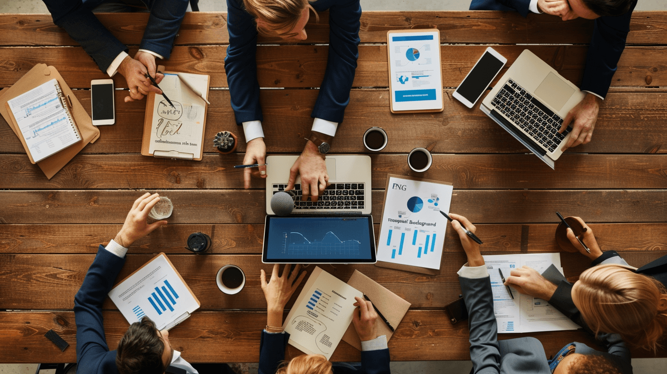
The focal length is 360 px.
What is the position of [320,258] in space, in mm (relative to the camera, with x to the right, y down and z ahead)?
(-50, 283, 1404)

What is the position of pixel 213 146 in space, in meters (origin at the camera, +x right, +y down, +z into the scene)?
(-0.54, -0.18, 1.59)

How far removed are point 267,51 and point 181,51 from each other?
39cm

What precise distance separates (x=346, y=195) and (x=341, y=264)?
305 mm

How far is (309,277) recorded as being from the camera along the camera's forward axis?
1552 millimetres

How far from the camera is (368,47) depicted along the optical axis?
5.30ft

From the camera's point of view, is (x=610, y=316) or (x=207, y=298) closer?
(x=610, y=316)

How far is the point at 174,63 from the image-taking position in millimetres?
1615

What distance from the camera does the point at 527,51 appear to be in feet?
5.25

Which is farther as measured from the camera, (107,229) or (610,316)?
(107,229)

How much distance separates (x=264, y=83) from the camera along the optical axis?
1615mm

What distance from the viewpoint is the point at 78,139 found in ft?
5.17

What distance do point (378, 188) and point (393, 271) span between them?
0.37 metres

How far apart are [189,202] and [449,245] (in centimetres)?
117

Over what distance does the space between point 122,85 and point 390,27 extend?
1248 mm

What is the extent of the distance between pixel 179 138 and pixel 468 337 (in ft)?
5.05

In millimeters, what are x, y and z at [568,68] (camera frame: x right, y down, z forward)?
(1060, -535, 1605)

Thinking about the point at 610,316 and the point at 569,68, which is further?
the point at 569,68

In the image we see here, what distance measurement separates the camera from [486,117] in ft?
5.28

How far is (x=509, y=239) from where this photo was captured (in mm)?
1581

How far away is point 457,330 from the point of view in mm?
1546
